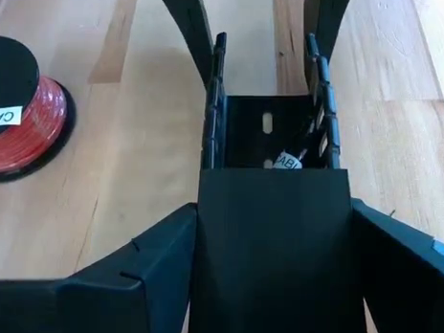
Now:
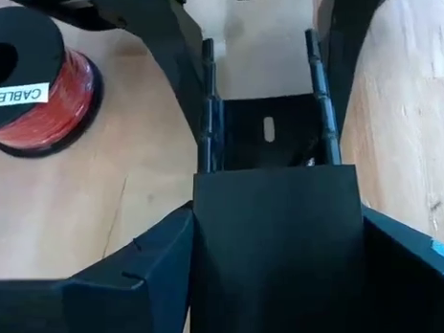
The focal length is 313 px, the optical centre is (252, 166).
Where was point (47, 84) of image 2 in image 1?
[20, 107]
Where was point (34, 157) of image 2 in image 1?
[0, 181]
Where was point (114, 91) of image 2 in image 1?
[86, 116]
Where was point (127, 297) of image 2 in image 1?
on the gripper
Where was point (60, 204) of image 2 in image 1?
[28, 227]
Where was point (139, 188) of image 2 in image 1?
[110, 207]
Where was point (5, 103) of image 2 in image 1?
out of view
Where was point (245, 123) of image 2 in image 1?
moved
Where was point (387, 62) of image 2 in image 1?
[341, 87]
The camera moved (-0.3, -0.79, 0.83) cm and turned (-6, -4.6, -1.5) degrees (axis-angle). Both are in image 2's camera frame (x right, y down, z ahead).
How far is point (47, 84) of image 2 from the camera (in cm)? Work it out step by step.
Same point in image 1: (20, 107)
Lens distortion: small
Without the rotation = (20, 107) rotated by (6, 4.6, 1.5) degrees = (54, 71)
Parallax in y = 71 - 84 = -13 px
Pixels from centre = 71 - 166 = -95 px
Depth = (focal length * move down - pixels from centre * move ahead) / parallax = (313 * (-0.79) - (-95) * 0.83) / (-13) = (-247.27 - (-78.85)) / (-13) = -168.42 / (-13) = 13.0 cm
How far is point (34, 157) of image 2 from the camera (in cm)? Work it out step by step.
Same point in image 1: (0, 181)
Lens distortion: small
Without the rotation = (0, 181) rotated by (6, 4.6, 1.5) degrees = (39, 142)
Parallax in y = 142 - 157 = -15 px
Pixels from centre = 142 - 166 = -24 px
Depth = (focal length * move down - pixels from centre * move ahead) / parallax = (313 * (-0.79) - (-24) * 0.83) / (-15) = (-247.27 - (-19.92)) / (-15) = -227.35 / (-15) = 15.2 cm
